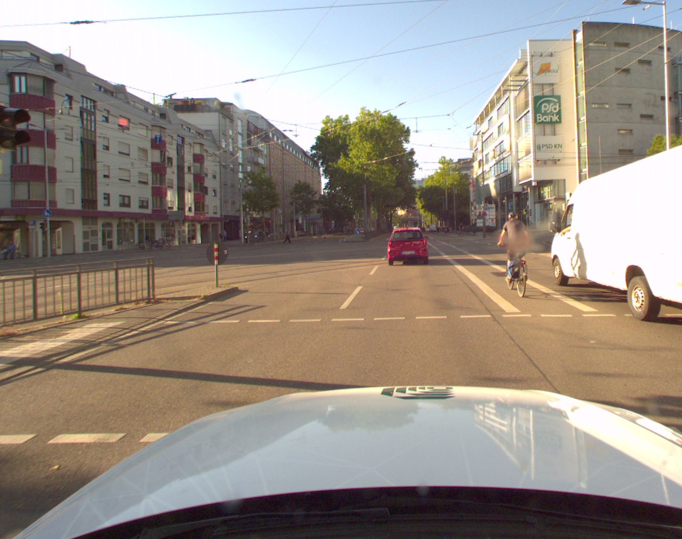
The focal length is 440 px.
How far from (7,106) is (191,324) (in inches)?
145

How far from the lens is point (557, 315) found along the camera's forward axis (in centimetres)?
654

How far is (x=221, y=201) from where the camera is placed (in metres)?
75.3

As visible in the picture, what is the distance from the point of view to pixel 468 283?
10.5 metres

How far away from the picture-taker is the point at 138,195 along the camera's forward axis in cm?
5277

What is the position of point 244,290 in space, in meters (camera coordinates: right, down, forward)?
(-2.19, 0.46, 11.10)

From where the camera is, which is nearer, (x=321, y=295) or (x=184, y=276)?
(x=321, y=295)

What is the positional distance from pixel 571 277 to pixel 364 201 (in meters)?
46.6

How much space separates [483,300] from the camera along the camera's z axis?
807 cm

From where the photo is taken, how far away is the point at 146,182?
5425 centimetres

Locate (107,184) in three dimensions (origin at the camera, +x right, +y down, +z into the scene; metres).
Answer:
(-22.70, -8.60, 47.43)

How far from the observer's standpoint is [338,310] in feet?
25.8

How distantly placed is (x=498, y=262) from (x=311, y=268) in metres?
7.05

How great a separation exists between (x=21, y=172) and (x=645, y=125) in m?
62.4

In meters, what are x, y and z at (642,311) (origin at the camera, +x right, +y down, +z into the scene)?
(4.62, 0.66, 6.17)

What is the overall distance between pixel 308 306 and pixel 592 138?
169 ft

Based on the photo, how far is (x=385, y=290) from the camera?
9.99 m

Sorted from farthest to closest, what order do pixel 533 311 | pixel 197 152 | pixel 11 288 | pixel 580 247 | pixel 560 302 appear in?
pixel 197 152
pixel 11 288
pixel 580 247
pixel 560 302
pixel 533 311

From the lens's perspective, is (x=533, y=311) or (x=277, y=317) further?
(x=277, y=317)

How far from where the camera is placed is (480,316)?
6.71m

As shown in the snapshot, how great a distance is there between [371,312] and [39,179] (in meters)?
39.9

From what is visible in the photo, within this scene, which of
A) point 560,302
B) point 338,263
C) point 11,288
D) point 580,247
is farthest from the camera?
point 338,263

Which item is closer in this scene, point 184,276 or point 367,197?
point 184,276
